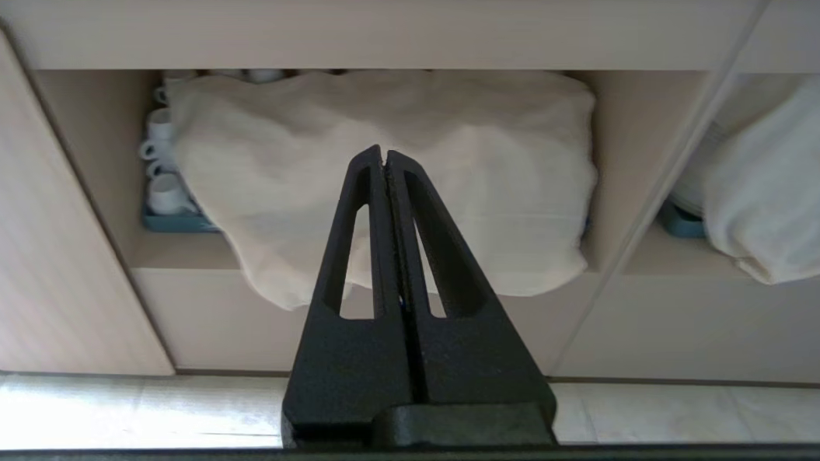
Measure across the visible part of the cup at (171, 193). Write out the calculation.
Real size ≈ 7.4 cm
Edges: (170, 173), (172, 214)
Size in the image = √((172 − 170)² + (214 − 173)²) = 41 px
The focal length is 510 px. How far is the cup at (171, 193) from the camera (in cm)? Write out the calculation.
Depth = focal length × real size ÷ size in the image = 510 × 7.4 ÷ 41 = 92.0 cm
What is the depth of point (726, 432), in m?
1.020
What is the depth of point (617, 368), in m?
1.063
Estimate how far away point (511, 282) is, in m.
0.849
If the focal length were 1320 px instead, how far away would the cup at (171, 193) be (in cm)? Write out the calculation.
Depth = focal length × real size ÷ size in the image = 1320 × 7.4 ÷ 41 = 238.2 cm
